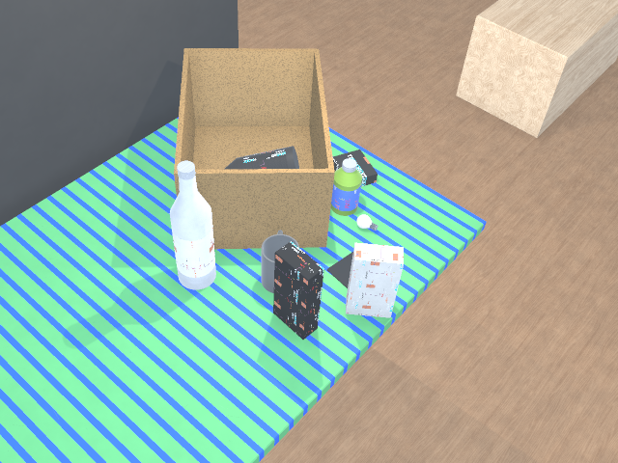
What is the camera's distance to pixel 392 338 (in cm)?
231.9

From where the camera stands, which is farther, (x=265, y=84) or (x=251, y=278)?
(x=265, y=84)

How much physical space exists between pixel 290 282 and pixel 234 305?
182 mm

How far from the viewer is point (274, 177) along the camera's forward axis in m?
1.345

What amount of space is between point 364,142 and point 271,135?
1264 mm

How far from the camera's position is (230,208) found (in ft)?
4.595

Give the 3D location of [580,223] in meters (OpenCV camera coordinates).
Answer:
(1.033, -0.031, 2.706)

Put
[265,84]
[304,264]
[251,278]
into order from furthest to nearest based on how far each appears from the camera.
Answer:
1. [265,84]
2. [251,278]
3. [304,264]

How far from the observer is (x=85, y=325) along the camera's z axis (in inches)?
53.13

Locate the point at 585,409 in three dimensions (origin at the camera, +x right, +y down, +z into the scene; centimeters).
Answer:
(84.9, 54.6, 218.5)

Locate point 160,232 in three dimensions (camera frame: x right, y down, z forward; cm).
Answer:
(-31.4, 0.3, 151.1)

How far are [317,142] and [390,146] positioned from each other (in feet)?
4.660

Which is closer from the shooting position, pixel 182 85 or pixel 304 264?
pixel 304 264

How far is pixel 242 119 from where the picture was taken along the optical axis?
5.680 feet

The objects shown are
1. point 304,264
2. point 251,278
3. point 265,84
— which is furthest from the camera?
point 265,84

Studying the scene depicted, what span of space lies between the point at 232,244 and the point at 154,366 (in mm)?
310

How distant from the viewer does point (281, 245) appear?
4.652 feet

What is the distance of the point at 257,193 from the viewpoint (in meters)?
1.373

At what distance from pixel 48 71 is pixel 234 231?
1.600 feet

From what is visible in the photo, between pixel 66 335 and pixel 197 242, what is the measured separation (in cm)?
30.4

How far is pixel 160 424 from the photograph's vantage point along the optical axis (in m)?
1.225

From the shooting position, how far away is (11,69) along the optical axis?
1352mm
